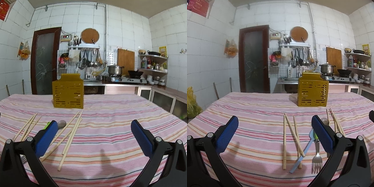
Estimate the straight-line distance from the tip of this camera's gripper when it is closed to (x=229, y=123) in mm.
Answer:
67

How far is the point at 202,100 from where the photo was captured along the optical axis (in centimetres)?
91.1

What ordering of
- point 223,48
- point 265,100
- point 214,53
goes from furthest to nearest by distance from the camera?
point 223,48
point 214,53
point 265,100

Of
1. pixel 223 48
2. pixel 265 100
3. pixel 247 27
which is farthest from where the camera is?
pixel 247 27

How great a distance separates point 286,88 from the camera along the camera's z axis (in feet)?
4.297

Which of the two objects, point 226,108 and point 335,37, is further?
point 335,37

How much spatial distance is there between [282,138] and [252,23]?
2.112m

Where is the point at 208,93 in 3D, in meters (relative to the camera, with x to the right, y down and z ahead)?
(-1.114, 0.010, 1.048)

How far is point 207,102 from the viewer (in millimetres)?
1025

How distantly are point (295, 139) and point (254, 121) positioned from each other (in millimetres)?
158

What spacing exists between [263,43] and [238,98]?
1.476 m

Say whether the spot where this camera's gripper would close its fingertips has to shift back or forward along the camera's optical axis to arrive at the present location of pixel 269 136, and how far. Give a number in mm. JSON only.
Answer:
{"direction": "forward", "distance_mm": 94}

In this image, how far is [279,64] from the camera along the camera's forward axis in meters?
1.657

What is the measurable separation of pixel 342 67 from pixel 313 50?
0.799 metres

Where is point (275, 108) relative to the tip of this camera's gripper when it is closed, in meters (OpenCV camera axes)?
(-0.014, 0.038, 0.266)

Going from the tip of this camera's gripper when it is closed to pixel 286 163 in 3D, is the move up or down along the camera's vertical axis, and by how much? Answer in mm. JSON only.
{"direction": "down", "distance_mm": 113}

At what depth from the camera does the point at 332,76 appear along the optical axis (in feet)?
4.025

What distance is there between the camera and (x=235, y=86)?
1.788 metres

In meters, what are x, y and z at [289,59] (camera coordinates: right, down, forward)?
(0.182, -0.631, 1.573)

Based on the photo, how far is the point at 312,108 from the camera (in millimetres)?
391

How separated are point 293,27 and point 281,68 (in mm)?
936

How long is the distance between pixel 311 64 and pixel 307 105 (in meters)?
1.427

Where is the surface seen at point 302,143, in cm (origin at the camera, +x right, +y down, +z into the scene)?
(5.9, 12.8, 20.0)

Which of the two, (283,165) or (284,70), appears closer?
(283,165)

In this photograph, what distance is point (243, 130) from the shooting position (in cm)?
24.0

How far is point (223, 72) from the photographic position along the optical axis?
4.756 ft

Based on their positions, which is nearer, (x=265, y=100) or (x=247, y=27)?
(x=265, y=100)
